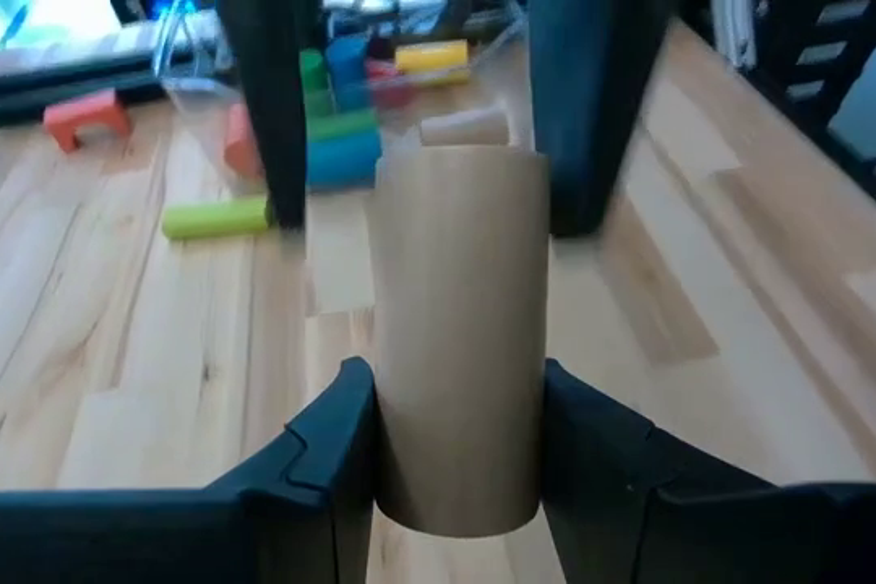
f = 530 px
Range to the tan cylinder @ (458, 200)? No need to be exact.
about 8 cm
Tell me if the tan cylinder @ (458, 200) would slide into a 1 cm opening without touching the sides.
no
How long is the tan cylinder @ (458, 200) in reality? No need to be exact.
about 6 cm
